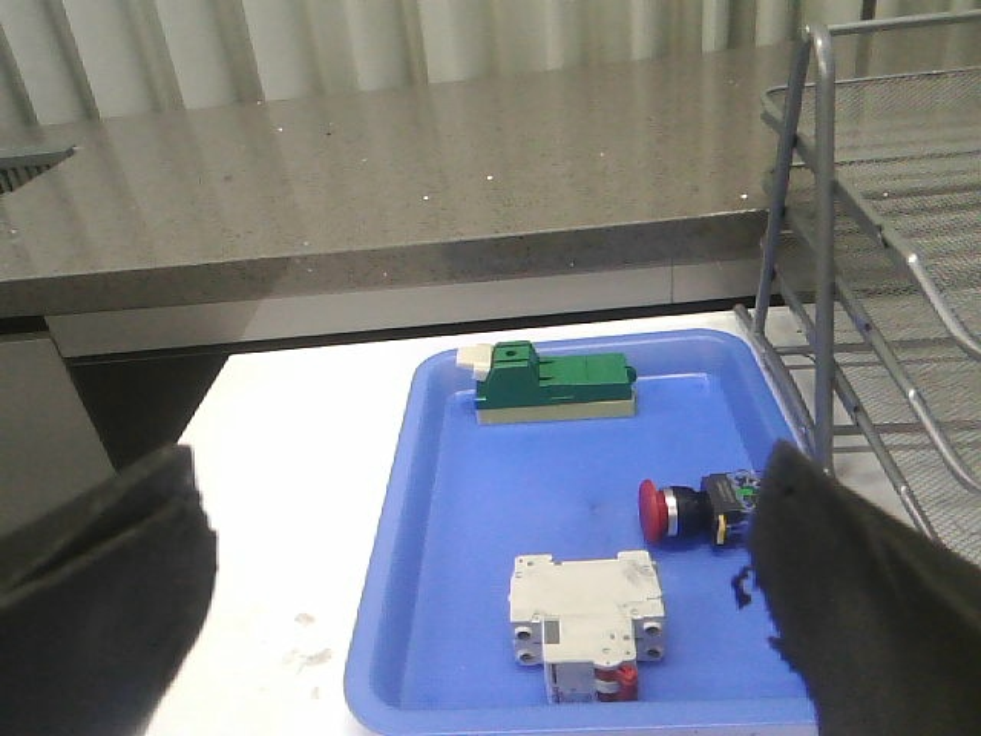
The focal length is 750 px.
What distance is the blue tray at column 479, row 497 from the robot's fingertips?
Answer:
Distance from the fingertips to the blue tray at column 479, row 497: 15.3 inches.
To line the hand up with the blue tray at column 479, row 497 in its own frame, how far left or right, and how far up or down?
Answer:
Move the gripper 0.1 inches left and 7.9 inches down.
